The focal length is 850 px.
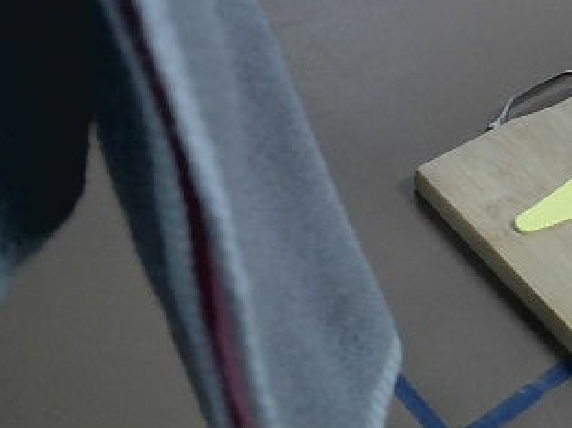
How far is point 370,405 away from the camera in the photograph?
0.15 meters

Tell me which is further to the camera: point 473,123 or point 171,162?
point 473,123

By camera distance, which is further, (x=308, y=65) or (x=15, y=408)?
(x=308, y=65)

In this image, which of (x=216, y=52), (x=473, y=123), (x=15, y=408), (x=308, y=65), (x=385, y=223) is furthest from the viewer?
(x=308, y=65)

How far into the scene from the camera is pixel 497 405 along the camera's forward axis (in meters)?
0.44

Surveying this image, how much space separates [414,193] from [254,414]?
419 millimetres

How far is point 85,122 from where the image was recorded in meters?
0.14

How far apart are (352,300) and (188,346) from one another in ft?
0.14

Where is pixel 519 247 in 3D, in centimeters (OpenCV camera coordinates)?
(13.1, 1.9, 48.4)

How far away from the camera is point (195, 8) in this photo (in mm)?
106

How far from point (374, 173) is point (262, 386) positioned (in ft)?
1.40

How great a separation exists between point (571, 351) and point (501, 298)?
1.87 inches

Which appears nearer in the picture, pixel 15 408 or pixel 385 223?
pixel 15 408

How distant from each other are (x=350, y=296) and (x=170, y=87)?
0.07 meters

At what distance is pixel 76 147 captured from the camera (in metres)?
0.14

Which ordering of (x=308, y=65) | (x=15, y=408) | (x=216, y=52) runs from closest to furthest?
(x=216, y=52)
(x=15, y=408)
(x=308, y=65)

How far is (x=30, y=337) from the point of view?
0.47m

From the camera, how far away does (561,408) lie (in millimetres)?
439

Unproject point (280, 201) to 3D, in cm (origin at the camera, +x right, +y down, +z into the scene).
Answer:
(-0.1, -0.2, 13.5)

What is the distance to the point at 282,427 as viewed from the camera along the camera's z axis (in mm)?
124

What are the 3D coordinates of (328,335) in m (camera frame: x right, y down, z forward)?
(0.007, 0.021, 0.145)

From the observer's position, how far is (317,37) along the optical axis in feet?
2.05

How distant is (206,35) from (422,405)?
14.34 inches
